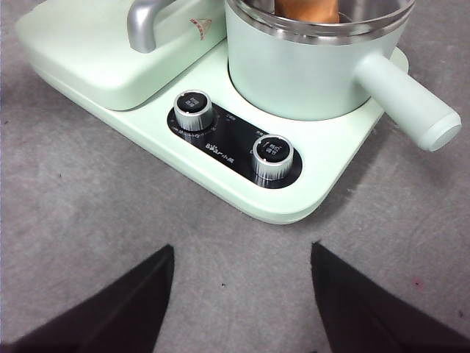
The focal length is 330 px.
**Grasp planning: width of the knob located at <273, 151>, in centimeters?**
3.1

**The knob located at <273, 151> is how far from the camera, in centimeters?**
26.4

